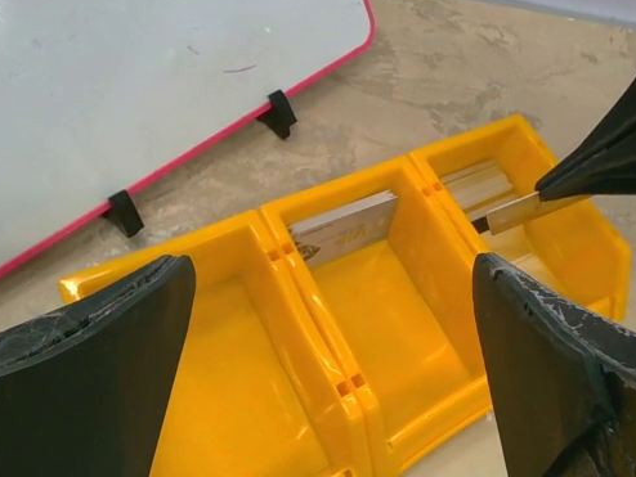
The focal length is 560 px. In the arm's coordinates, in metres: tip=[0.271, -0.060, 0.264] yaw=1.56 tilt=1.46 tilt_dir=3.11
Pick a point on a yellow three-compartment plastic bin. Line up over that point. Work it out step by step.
Yellow three-compartment plastic bin: pixel (330, 383)
Going straight down, the gripper lands at: (250, 443)
Gap right in the picture ~ 0.034 m
Gap up in the picture ~ 0.018 m
Picture right, in the arm's axes = (cos(yaw), sin(yaw)) = (cos(1.56), sin(1.56)) = (0.011, 1.000)
Picture up, in the arm's axes = (-sin(yaw), cos(yaw)) = (-1.000, 0.011)
Move = gap right * picture right + gap up * picture up = 0.034 * (0.011, 1.000) + 0.018 * (-1.000, 0.011) = (-0.018, 0.034) m
Target = tip + move = (0.271, -0.060) + (-0.018, 0.034) = (0.253, -0.026) m
Length of the move = sqrt((-0.018)**2 + 0.034**2) = 0.038 m
Already lined up (within 0.02 m)? 0.038 >= 0.02, so no
